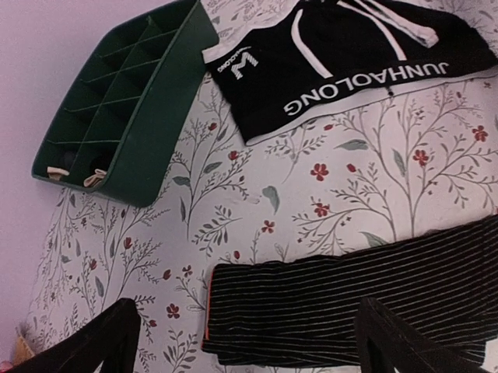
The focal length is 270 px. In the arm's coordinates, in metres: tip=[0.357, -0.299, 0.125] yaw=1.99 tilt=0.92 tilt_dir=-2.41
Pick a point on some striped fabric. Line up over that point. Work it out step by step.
Striped fabric: at (277, 314)
Where the gripper would land: (301, 303)
Error right in the picture ~ -0.019 m
Error up in the picture ~ -0.009 m
Picture right, in the arm's axes = (cos(yaw), sin(yaw)) = (cos(1.99), sin(1.99)) = (-0.407, 0.913)
Picture up, in the arm's axes = (-sin(yaw), cos(yaw)) = (-0.913, -0.407)
Move = error right * picture right + error up * picture up = -0.019 * (-0.407, 0.913) + (-0.009) * (-0.913, -0.407) = (0.016, -0.014) m
Target = tip + move = (0.357, -0.299) + (0.016, -0.014) = (0.373, -0.313) m
Distance to move = sqrt(0.016**2 + (-0.014)**2) = 0.021 m
Lined up before moving (within 0.02 m)? 0.021 >= 0.02, so no
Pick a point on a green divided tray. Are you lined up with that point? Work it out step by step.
Green divided tray: at (123, 110)
Where the gripper would land: (301, 303)
Error right in the picture ~ -0.205 m
Error up in the picture ~ 0.223 m
Picture right, in the arm's axes = (cos(yaw), sin(yaw)) = (cos(1.99), sin(1.99)) = (-0.407, 0.913)
Picture up, in the arm's axes = (-sin(yaw), cos(yaw)) = (-0.913, -0.407)
Move = error right * picture right + error up * picture up = -0.205 * (-0.407, 0.913) + 0.223 * (-0.913, -0.407) = (-0.120, -0.278) m
Target = tip + move = (0.357, -0.299) + (-0.120, -0.278) = (0.237, -0.577) m
Distance to move = sqrt((-0.120)**2 + (-0.278)**2) = 0.303 m
Lined up (within 0.02 m)? 0.303 >= 0.02, so no
